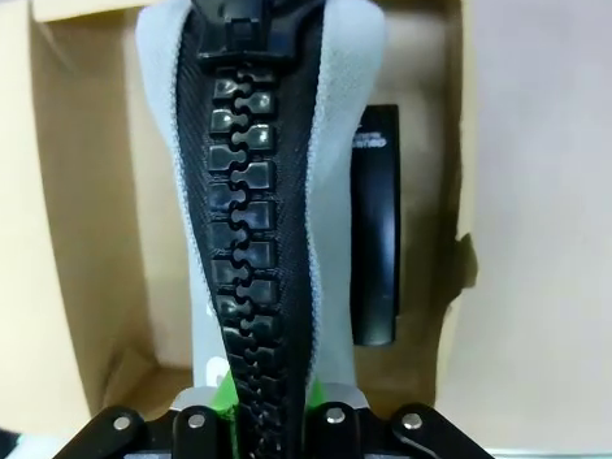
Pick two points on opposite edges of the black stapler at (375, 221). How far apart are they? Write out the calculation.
Actual span: about 11.2 cm
Edges: (375, 105), (375, 345)
Span in the image = 345 - 105 = 240 px
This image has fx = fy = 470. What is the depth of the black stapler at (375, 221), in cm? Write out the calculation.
Distance from the camera = focal length * actual span / span in the image = 470 * 11.2 / 240 = 21.9 cm
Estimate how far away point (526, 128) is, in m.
0.218
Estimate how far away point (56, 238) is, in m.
0.221
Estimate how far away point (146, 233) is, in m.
0.298
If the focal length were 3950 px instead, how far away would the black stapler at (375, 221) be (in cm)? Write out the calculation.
Distance from the camera = focal length * actual span / span in the image = 3950 * 11.2 / 240 = 184.3 cm
